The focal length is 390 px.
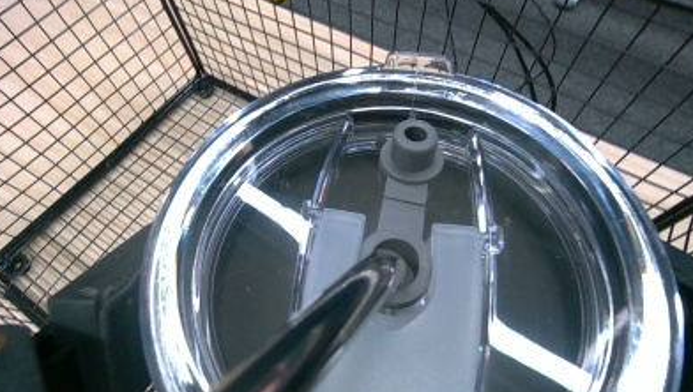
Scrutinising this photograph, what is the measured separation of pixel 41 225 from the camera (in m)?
0.258

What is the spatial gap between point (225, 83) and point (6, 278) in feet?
0.648

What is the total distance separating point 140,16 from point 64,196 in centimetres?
20.0

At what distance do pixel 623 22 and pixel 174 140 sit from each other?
4.911 feet

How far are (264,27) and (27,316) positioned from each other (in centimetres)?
27.9

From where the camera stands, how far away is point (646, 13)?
1.248 meters

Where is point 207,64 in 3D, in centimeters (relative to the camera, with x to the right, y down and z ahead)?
(-11.9, -11.3, 33.1)

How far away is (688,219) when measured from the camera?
251 millimetres

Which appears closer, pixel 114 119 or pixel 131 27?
pixel 114 119

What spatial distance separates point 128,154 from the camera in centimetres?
28.8

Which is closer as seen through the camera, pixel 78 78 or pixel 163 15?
pixel 78 78

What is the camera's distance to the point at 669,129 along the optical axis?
3.373 feet

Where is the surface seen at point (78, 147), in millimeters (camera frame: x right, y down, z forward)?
(-206, -37, 295)

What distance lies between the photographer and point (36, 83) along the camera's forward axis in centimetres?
32.8

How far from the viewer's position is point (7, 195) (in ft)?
0.907

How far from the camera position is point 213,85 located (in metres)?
0.317

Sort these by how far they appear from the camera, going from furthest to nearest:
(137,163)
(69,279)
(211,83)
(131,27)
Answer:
(131,27) → (211,83) → (137,163) → (69,279)

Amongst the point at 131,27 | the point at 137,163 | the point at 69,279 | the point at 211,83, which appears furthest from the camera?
the point at 131,27

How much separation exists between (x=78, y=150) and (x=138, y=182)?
0.209 ft

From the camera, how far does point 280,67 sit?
0.326m

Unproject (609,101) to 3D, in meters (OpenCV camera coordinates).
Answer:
(0.719, -0.259, 1.041)

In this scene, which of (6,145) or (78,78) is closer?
(6,145)

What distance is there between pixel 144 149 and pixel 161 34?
11.9 cm
